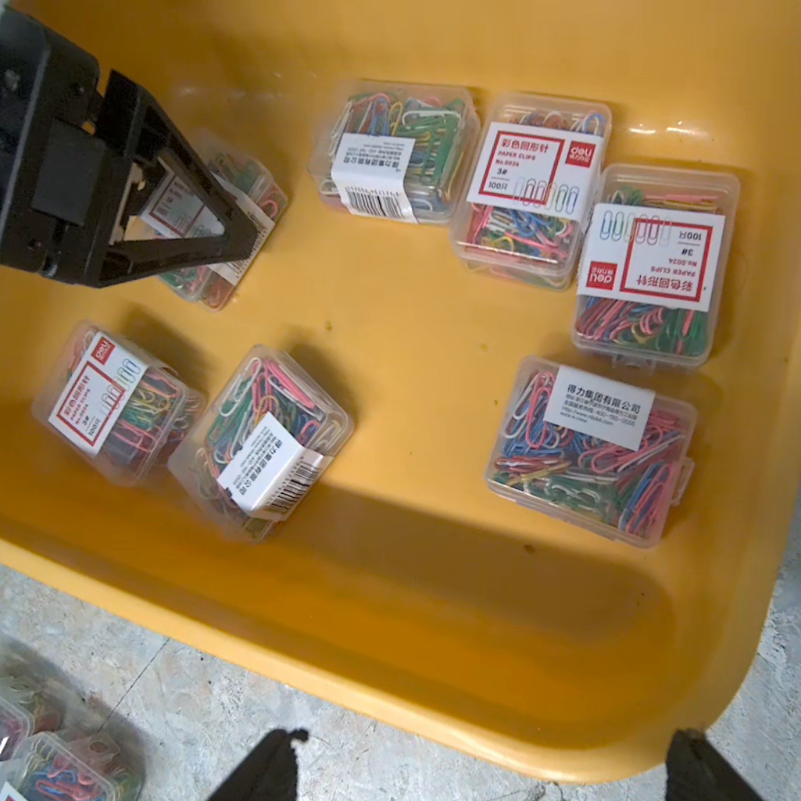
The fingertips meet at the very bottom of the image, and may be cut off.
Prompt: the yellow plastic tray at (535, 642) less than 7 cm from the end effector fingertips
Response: No.

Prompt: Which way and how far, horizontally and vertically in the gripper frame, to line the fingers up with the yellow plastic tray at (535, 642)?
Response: 2.4 cm to the right and 6.4 cm down.

